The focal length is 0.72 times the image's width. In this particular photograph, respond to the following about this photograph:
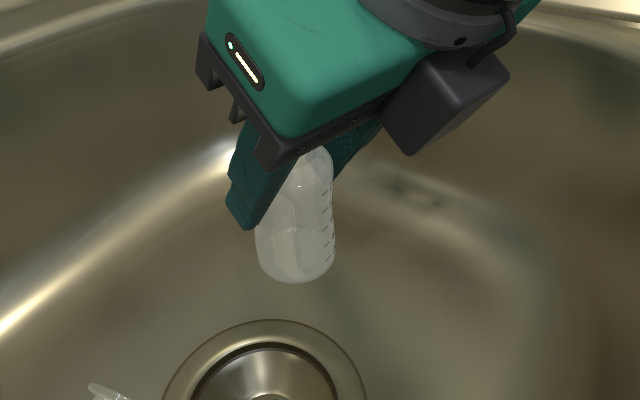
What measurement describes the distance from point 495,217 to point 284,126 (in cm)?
24.5

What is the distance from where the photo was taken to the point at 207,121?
39.3 cm

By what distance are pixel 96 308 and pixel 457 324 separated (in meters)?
0.236

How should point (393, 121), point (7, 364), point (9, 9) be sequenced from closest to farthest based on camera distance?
1. point (393, 121)
2. point (7, 364)
3. point (9, 9)

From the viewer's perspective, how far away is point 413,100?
156mm

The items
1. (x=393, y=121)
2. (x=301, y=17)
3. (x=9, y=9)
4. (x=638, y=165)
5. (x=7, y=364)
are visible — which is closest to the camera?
(x=301, y=17)

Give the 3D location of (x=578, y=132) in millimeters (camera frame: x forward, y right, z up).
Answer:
(271, 152, 40)

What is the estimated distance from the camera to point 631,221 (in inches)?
9.45

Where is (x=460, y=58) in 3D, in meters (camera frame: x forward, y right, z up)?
(0.152, 0.046, 0.046)

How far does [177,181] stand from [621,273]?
0.317m

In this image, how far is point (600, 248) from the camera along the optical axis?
26.3 cm

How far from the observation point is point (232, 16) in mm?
125

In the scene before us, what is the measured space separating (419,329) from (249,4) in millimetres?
229

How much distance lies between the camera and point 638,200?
23.6 cm

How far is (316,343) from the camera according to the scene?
0.284 metres

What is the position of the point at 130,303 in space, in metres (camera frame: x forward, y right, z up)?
(0.311, -0.127, -0.070)

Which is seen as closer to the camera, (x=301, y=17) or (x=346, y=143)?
(x=301, y=17)

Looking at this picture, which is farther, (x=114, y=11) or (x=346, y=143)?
(x=114, y=11)

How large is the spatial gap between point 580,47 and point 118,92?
0.300 metres

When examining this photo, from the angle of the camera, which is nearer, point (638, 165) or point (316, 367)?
point (638, 165)

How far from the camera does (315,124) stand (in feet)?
0.452

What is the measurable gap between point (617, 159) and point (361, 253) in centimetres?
16.9

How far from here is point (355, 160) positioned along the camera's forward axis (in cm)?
38.8
